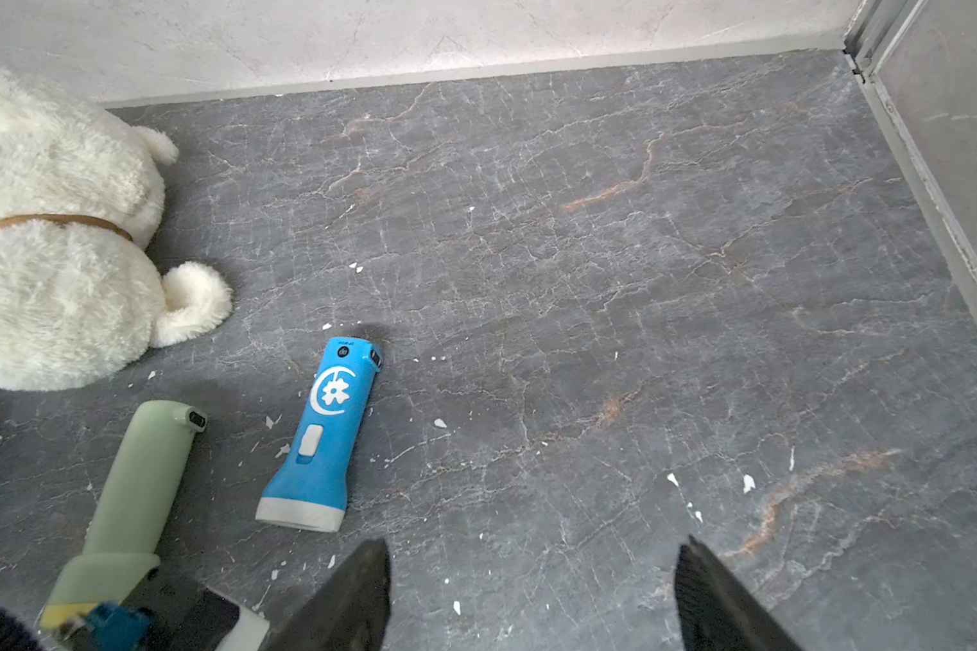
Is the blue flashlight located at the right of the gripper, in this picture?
No
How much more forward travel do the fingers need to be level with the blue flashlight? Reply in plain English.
Roughly 14.6 cm.
